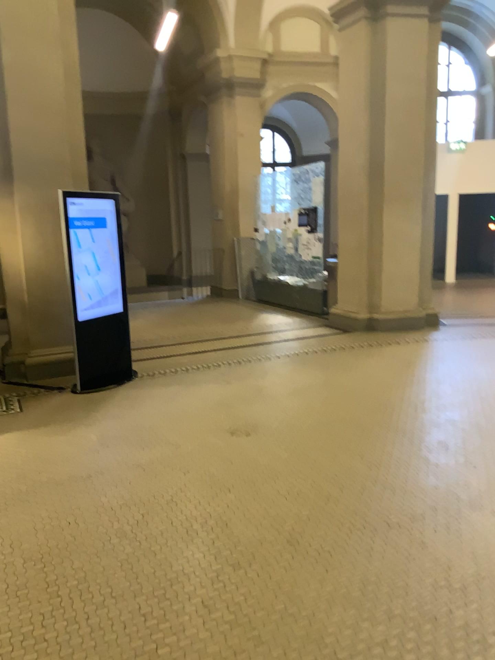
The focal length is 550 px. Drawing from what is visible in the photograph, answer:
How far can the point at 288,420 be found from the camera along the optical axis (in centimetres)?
416

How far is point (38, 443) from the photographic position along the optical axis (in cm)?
384

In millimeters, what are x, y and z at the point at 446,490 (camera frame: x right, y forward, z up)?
(1116, 3047, -934)

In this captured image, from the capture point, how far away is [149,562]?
2.46 meters

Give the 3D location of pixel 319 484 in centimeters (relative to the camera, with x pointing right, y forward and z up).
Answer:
(42, 312, -93)

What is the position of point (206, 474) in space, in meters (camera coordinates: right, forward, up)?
(-0.24, 3.30, -0.92)

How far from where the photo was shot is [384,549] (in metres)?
2.50

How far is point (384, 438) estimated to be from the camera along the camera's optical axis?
3770 millimetres

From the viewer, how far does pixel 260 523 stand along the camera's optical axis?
108 inches

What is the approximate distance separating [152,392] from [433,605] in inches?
129

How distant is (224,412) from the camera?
4371 mm

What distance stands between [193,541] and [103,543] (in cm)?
43

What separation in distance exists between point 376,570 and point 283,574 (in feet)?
1.32

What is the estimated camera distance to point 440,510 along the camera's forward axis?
9.28 ft

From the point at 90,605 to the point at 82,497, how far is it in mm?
926

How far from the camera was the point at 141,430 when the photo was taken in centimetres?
404
